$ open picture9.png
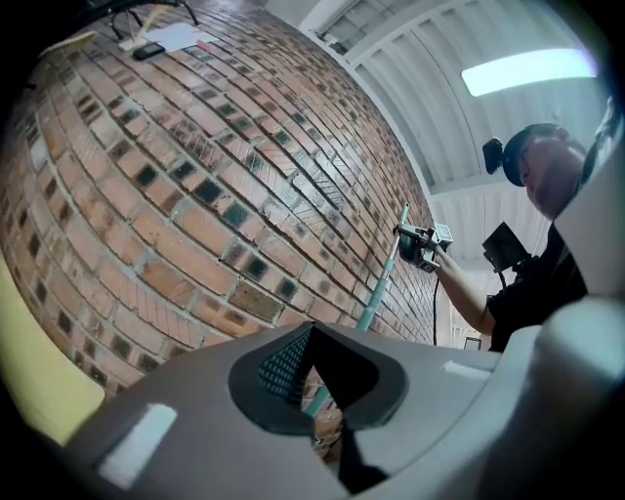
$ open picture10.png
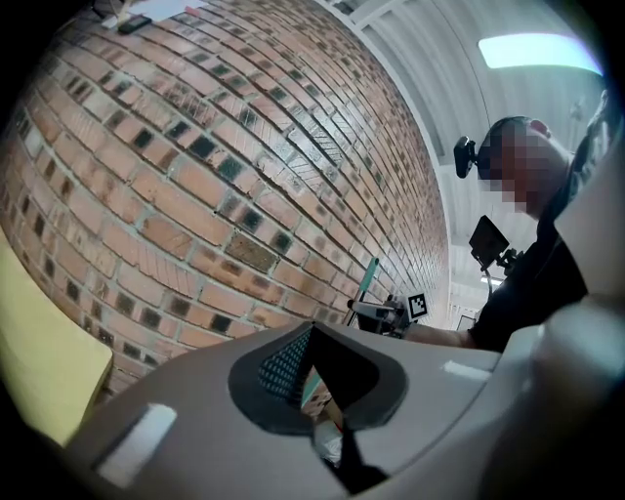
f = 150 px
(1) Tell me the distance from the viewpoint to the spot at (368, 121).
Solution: approximately 47.5 centimetres
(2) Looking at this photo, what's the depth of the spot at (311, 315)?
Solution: approximately 43.7 centimetres
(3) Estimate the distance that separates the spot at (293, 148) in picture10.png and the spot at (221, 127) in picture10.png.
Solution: approximately 17.8 centimetres
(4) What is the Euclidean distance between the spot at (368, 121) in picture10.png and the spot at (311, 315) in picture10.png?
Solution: approximately 77.2 centimetres
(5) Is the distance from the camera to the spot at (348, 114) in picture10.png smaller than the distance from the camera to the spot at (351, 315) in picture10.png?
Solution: no
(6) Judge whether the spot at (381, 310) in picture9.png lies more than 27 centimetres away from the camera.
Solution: yes
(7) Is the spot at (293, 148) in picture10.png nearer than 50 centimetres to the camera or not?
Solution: yes
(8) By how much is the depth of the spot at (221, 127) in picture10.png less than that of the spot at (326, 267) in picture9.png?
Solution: 17.9 centimetres
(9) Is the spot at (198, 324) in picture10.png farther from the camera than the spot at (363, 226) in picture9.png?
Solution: no
